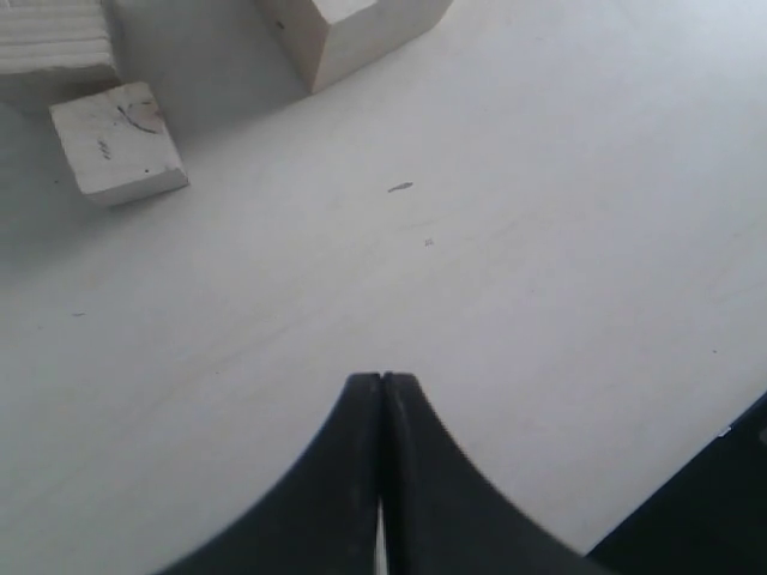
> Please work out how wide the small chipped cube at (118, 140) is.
Around 1.6 in
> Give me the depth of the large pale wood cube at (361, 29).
Around 9.7 in
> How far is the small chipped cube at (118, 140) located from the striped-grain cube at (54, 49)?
Around 1.6 in
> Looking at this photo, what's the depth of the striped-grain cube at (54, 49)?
Around 9.1 in
